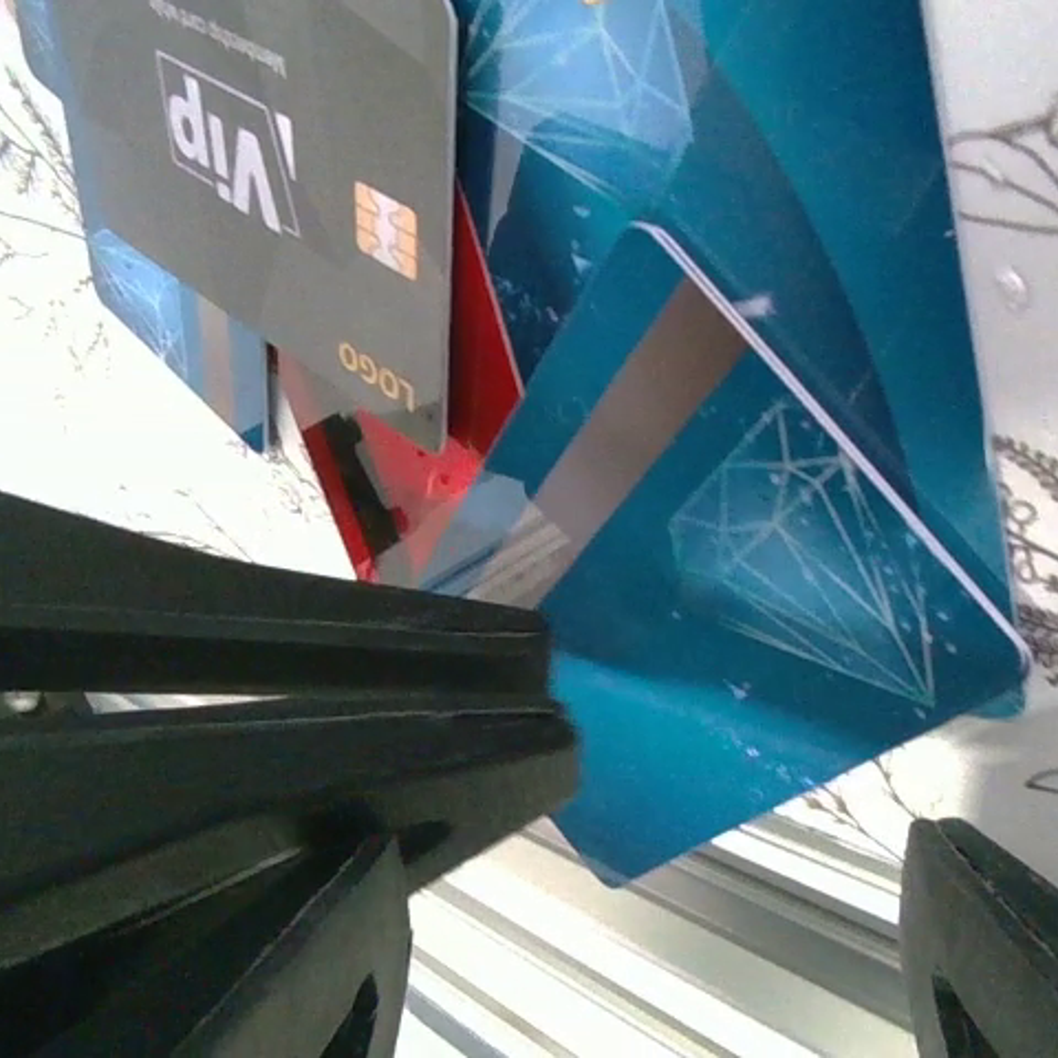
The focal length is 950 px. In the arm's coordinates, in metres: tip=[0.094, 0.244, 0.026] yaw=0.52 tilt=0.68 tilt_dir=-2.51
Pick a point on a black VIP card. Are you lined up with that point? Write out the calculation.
Black VIP card: pixel (263, 104)
Where the gripper would land if lowered vertically: (769, 772)
Gap right in the image ≈ -0.075 m
Gap up in the image ≈ 0.067 m
Image right, in the arm's axes = (cos(yaw), sin(yaw)) = (cos(0.52), sin(0.52)) = (0.868, 0.497)
Image up, in the arm's axes = (-sin(yaw), cos(yaw)) = (-0.497, 0.868)
Move = gap right × image right + gap up × image up = -0.075 × (0.868, 0.497) + 0.067 × (-0.497, 0.868) = (-0.098, 0.021) m
Target = tip + move = (0.094, 0.244) + (-0.098, 0.021) = (-0.004, 0.265) m
Length of the move = √((-0.098)² + 0.021²) = 0.100 m
Lined up (within 0.02 m)? 0.100 ≥ 0.02, so no
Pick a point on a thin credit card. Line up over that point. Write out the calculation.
Thin credit card: pixel (679, 494)
Where the gripper would land if lowered vertically: (769, 772)
Gap right in the image ≈ -0.012 m
Gap up in the image ≈ 0.032 m
Image right, in the arm's axes = (cos(yaw), sin(yaw)) = (cos(0.52), sin(0.52)) = (0.868, 0.497)
Image up, in the arm's axes = (-sin(yaw), cos(yaw)) = (-0.497, 0.868)
Move = gap right × image right + gap up × image up = -0.012 × (0.868, 0.497) + 0.032 × (-0.497, 0.868) = (-0.026, 0.022) m
Target = tip + move = (0.094, 0.244) + (-0.026, 0.022) = (0.068, 0.266) m
Length of the move = √((-0.026)² + 0.022²) = 0.034 m
Lined up to begin with (within 0.02 m)? 0.034 ≥ 0.02, so no
